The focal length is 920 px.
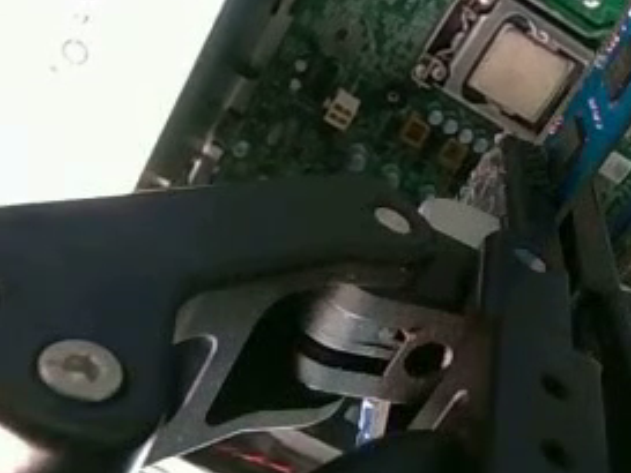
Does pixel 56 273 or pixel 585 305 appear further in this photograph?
pixel 585 305

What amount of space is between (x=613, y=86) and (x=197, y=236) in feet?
0.269

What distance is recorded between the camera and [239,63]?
38.6 cm

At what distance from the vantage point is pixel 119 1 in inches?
9.04

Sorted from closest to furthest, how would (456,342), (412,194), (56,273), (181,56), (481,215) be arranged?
(56,273) < (456,342) < (481,215) < (181,56) < (412,194)

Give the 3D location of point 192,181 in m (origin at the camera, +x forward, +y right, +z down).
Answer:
(0.417, -0.052, -0.024)

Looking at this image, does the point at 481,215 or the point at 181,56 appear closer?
the point at 481,215

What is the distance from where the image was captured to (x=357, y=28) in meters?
0.366

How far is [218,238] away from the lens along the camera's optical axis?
0.336 ft

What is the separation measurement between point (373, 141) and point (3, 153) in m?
0.169

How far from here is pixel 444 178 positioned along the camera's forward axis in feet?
1.273

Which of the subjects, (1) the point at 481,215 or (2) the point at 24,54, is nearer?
(1) the point at 481,215

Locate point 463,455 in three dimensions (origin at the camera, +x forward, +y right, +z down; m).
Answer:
(0.087, 0.014, 0.021)

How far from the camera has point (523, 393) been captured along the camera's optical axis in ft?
0.298

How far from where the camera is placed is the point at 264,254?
104 mm

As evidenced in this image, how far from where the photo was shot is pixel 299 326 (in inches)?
4.51

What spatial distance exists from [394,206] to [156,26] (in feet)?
0.408

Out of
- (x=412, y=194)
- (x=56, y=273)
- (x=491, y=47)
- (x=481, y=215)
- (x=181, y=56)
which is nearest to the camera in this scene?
(x=56, y=273)

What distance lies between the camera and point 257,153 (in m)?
0.402

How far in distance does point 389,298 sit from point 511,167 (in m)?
0.048

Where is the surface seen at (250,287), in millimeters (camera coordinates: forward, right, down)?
(101, -7, 6)

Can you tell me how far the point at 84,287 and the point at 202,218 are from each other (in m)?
0.020
